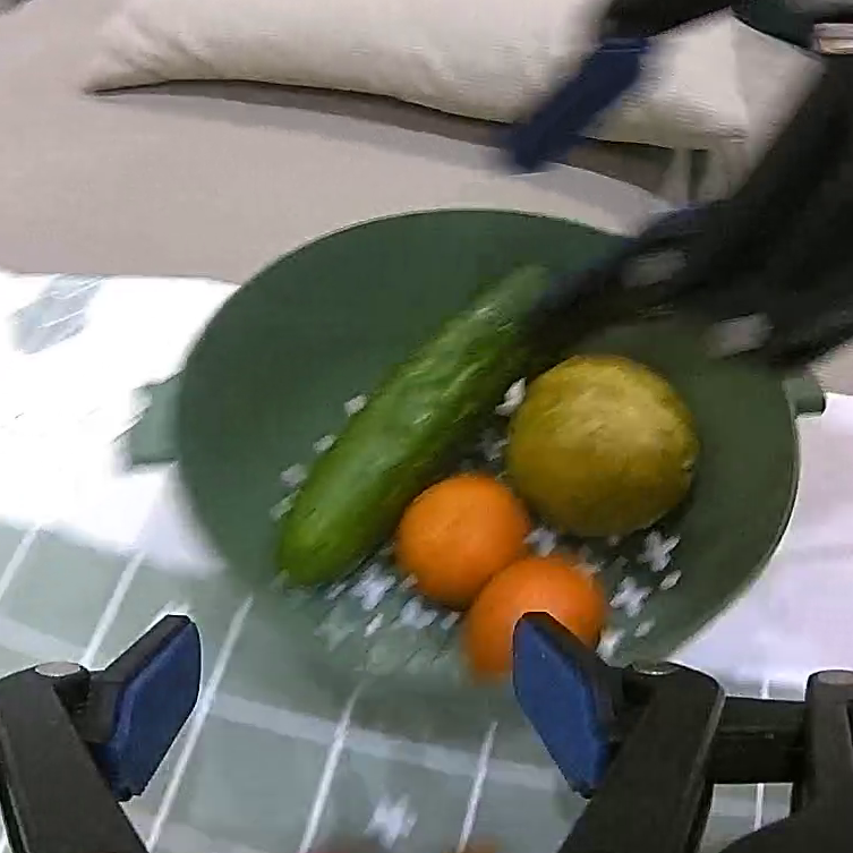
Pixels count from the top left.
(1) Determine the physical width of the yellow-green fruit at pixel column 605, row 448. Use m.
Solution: 0.067 m.
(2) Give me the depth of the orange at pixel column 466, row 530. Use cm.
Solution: 27.3 cm.
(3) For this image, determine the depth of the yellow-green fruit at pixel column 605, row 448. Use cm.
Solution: 27.0 cm.
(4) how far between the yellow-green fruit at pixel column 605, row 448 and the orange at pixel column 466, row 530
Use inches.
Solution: 2.1 in.
